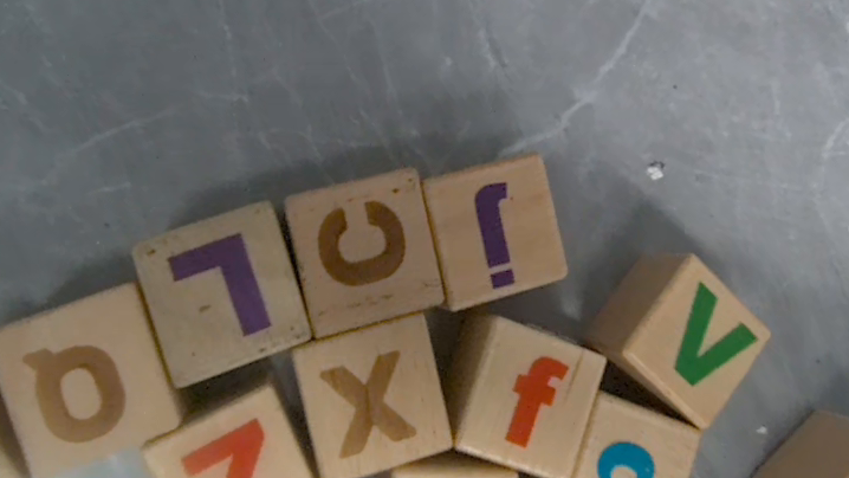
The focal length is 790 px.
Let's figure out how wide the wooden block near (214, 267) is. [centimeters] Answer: 3.0 cm
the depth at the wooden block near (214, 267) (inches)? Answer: 6.4 in
